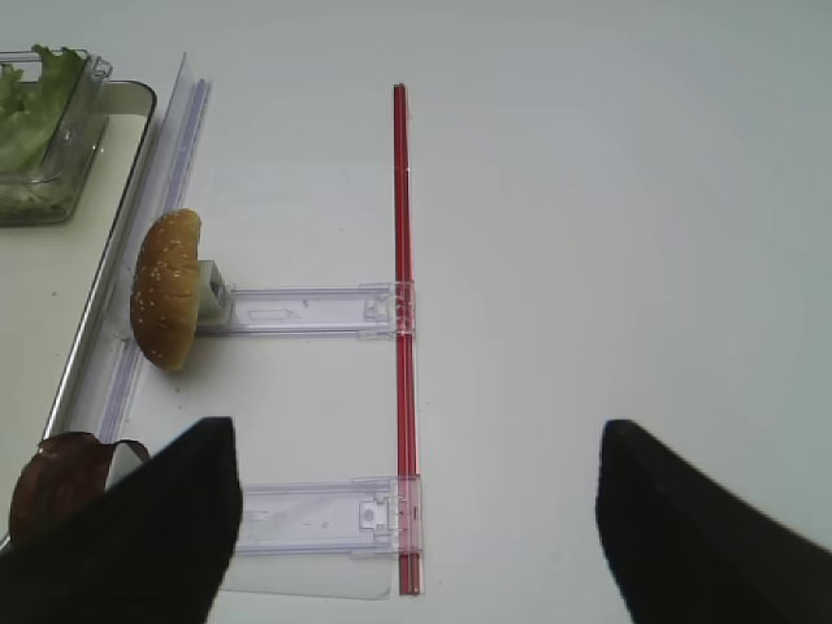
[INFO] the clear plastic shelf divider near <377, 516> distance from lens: 33.0 centimetres
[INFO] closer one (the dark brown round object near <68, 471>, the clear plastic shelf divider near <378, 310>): The dark brown round object
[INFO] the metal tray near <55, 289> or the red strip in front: The red strip
